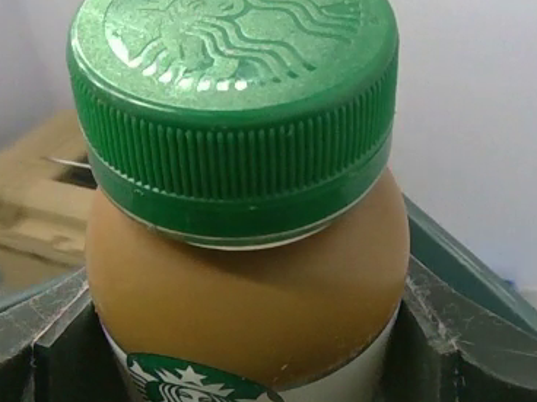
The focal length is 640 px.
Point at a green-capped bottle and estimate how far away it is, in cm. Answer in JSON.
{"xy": [235, 37], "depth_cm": 7.3}
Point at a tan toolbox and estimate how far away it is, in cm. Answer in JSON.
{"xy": [19, 200], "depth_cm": 70.7}
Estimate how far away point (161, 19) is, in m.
0.08
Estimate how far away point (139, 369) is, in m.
0.09
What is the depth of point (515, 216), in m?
0.73
